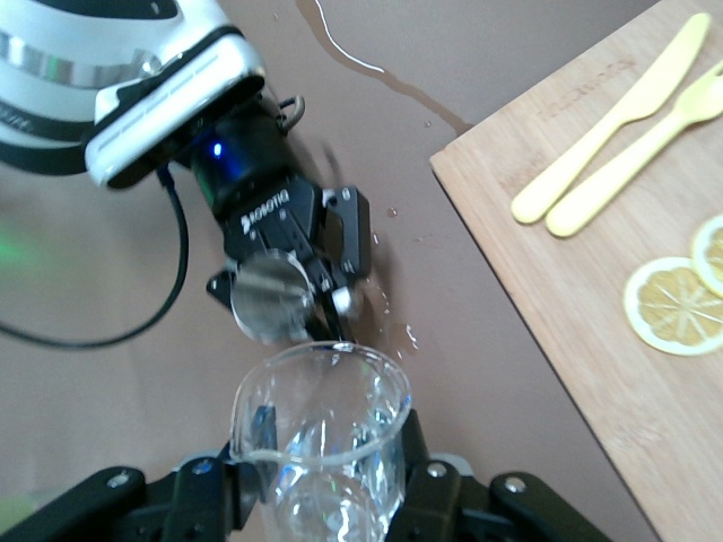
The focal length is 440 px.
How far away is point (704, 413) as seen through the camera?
0.247 meters

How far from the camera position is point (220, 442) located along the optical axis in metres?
0.398

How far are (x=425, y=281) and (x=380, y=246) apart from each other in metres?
0.050

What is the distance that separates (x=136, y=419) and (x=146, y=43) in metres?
0.363

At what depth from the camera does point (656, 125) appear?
0.278m

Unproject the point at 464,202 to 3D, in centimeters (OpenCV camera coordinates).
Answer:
(7.6, -5.3, 32.9)

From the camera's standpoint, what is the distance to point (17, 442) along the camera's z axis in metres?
0.515

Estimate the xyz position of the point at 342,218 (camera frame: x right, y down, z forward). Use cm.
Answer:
(-1.3, -3.2, 25.7)

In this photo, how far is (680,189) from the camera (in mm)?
272

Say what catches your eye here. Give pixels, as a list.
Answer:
- clear glass beaker (321, 435)

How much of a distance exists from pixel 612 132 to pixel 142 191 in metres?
0.479

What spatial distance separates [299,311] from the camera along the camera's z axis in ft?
0.788

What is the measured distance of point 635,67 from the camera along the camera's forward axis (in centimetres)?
29.6

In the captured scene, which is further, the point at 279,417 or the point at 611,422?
the point at 611,422

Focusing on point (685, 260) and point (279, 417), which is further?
point (685, 260)

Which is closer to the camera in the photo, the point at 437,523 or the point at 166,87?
the point at 437,523

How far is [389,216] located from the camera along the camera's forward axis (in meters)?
0.372

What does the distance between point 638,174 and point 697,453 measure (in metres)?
0.171
